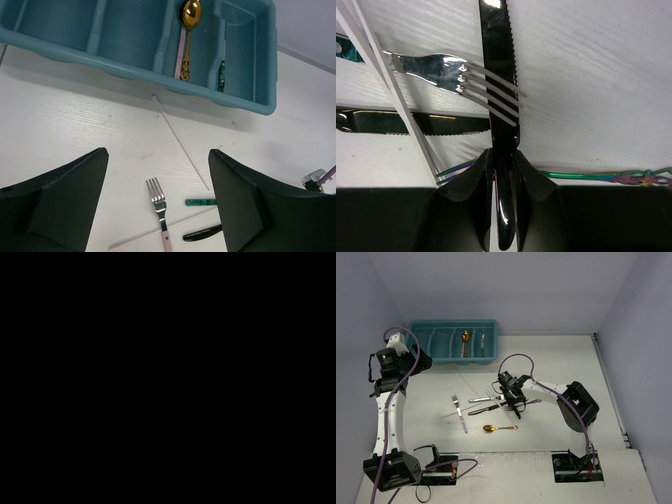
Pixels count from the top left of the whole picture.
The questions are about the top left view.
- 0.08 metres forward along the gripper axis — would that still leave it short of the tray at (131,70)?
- Yep.
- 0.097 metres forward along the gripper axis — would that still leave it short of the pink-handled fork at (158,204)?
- Nope.
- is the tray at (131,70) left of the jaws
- Yep.
